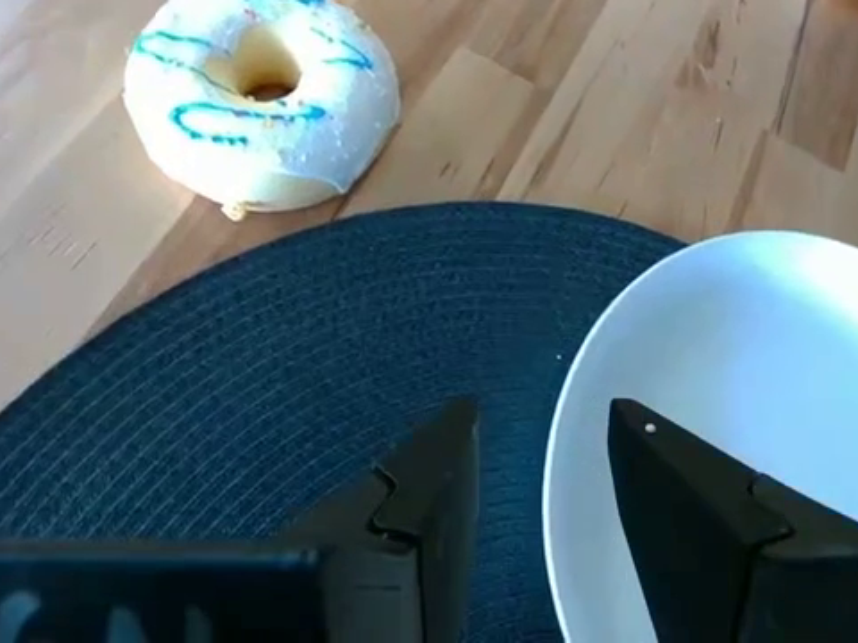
> Which direction in the picture, right or left, would the cream donut travel if it were pushed directly toward the gripper? Format: JSON
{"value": "right"}
> Which side should I shove the cream donut from, right or left, so it slides out of the frame across the more distant side edge? Format: JSON
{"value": "left"}
> Measured horizontally, which side edge of the photo is a longer distance from the white plate at (x=782, y=342): left or right? Format: JSON
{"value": "left"}
